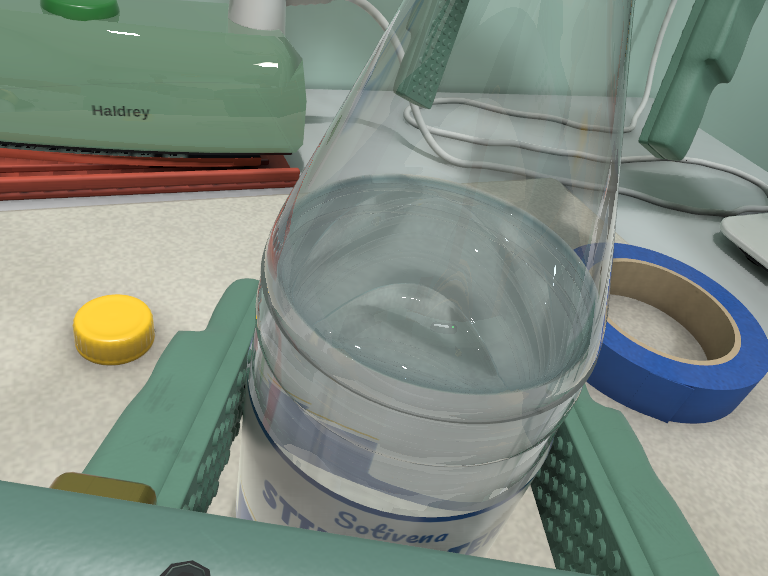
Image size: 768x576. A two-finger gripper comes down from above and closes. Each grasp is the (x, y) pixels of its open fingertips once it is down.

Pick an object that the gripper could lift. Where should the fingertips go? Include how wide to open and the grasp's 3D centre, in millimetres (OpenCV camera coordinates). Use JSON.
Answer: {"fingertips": [[44, 344], [180, 327]], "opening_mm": 53, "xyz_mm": [-114, 20, 258]}

